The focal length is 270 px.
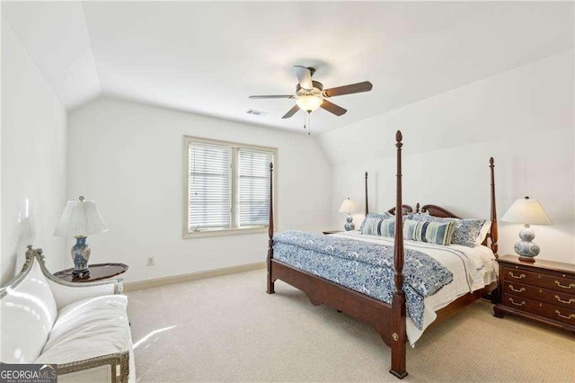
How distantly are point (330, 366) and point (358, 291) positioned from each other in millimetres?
659

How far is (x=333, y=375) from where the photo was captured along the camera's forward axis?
204 centimetres

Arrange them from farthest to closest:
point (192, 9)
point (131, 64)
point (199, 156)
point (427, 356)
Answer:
point (199, 156) → point (131, 64) → point (427, 356) → point (192, 9)

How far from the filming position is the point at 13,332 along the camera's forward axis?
51.0 inches

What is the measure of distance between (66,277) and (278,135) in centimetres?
396

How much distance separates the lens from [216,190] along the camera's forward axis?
4.70m

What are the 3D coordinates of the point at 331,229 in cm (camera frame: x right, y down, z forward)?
(102, 89, 621)

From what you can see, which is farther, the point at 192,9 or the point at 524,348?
the point at 524,348

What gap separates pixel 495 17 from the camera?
1.98 m

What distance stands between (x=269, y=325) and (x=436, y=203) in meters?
3.17

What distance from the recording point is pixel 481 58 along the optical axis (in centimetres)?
255

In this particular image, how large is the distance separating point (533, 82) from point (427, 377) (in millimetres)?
3077

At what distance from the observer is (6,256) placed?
67.0 inches

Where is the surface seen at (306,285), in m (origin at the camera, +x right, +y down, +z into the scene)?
(0.23, 1.10, 3.12)

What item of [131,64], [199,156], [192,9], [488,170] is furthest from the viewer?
[199,156]

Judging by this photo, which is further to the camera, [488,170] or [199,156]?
[199,156]

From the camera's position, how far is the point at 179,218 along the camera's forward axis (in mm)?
4246

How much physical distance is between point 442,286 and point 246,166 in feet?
12.2

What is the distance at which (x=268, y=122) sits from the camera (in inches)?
190

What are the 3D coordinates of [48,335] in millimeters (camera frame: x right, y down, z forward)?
(-1455, 876, 1612)

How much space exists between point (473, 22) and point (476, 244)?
8.26 ft

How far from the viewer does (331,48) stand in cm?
239

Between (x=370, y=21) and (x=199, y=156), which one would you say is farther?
(x=199, y=156)
